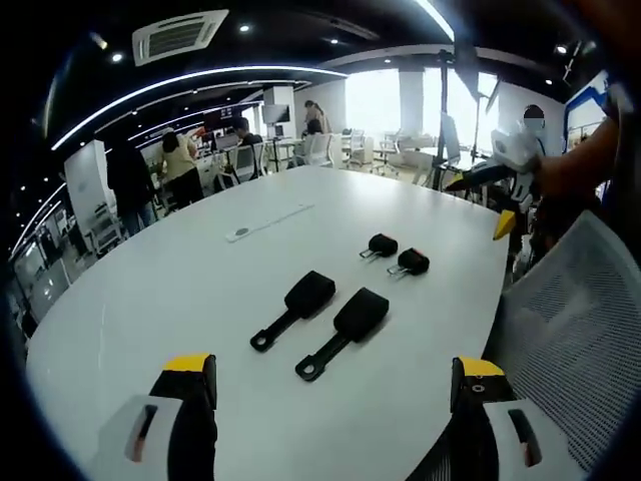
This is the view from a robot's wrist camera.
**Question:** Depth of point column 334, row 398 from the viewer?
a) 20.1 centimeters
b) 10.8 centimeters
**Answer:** a)

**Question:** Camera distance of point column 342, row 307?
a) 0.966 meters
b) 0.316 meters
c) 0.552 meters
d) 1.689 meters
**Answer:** b)

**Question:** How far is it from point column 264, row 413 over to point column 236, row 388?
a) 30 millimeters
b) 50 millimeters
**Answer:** b)

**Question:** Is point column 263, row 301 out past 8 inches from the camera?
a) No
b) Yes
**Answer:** b)

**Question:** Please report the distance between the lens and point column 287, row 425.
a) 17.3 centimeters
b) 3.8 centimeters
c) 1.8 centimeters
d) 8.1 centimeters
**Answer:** a)

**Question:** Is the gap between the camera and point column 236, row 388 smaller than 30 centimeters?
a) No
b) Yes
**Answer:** b)

